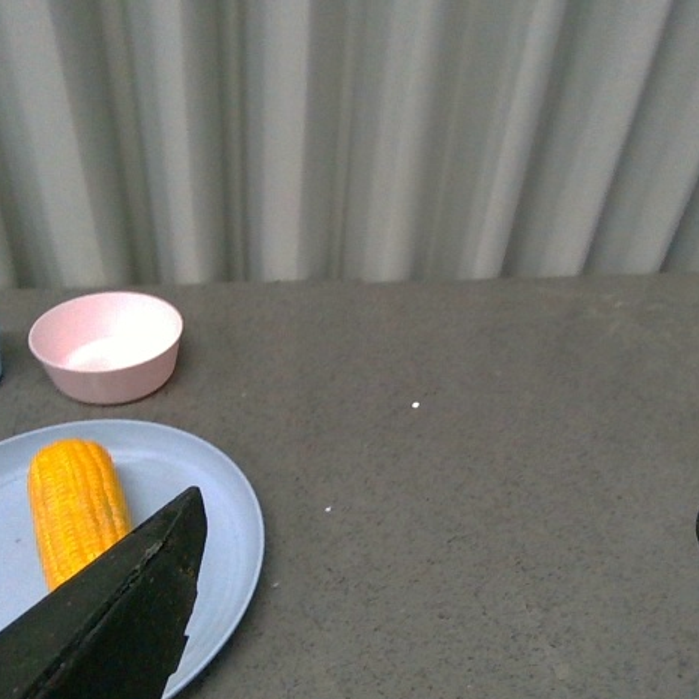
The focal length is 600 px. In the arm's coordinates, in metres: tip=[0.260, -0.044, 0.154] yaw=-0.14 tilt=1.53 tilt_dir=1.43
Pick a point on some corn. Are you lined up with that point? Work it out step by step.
Corn: pixel (78, 504)
Where the gripper would land, going straight down: below the image
Error right in the image ~ -0.172 m
Error up in the image ~ 0.173 m
Image right, in the arm's axes = (cos(yaw), sin(yaw)) = (cos(-0.14), sin(-0.14)) = (0.990, -0.140)
Image up, in the arm's axes = (-sin(yaw), cos(yaw)) = (0.140, 0.990)
Move = error right * image right + error up * image up = -0.172 * (0.990, -0.140) + 0.173 * (0.140, 0.990) = (-0.146, 0.195) m
Target = tip + move = (0.260, -0.044) + (-0.146, 0.195) = (0.114, 0.151) m
Distance to move = sqrt((-0.146)**2 + 0.195**2) = 0.244 m
Lined up (within 0.02 m)? 0.244 >= 0.02, so no
